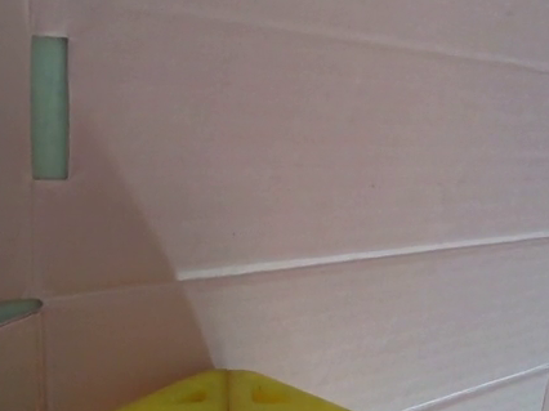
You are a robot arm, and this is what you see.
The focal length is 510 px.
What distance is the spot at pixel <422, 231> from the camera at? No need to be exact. The depth is 12 centimetres.
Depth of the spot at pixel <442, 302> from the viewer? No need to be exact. I'd estimate 12 centimetres.
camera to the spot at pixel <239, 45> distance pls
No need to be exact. About 8 centimetres from the camera.
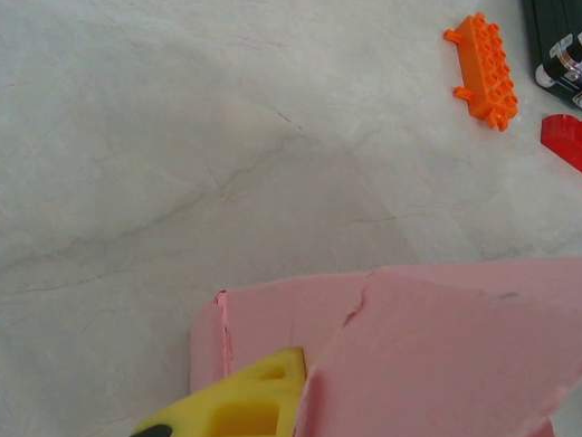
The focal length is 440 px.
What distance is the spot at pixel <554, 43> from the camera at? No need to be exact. The depth is 38 centimetres.
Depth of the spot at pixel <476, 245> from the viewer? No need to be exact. I'd estimate 28 centimetres.
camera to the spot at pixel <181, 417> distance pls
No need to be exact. About 7 centimetres from the camera.
